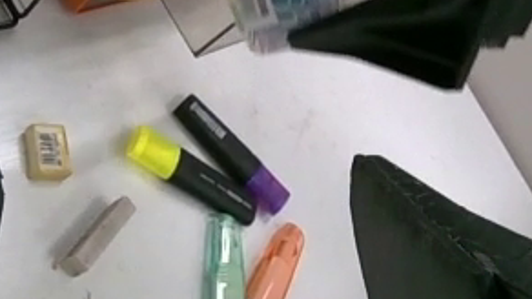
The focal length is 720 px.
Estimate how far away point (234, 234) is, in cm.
48.7
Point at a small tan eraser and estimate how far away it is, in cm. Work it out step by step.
Position in the image: (48, 152)
Opposite edges: (41, 122), (49, 182)
Span in the image = sqrt((49 - 41)^2 + (182 - 122)^2) = 61 px
Real span: about 3.6 cm
Depth = focal length * real span / span in the image = 720 * 3.6 / 61 = 42.5 cm
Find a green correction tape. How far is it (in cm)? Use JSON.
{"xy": [223, 278], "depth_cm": 46.1}
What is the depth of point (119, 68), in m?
0.505
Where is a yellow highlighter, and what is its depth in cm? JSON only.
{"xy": [184, 174], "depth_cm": 47.7}
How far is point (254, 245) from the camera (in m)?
0.505
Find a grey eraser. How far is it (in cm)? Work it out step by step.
Position in the image: (95, 236)
Opposite edges: (66, 273), (130, 200)
Span in the image = sqrt((130 - 66)^2 + (273 - 200)^2) = 97 px
Real span: about 5.7 cm
Depth = focal length * real span / span in the image = 720 * 5.7 / 97 = 42.3 cm
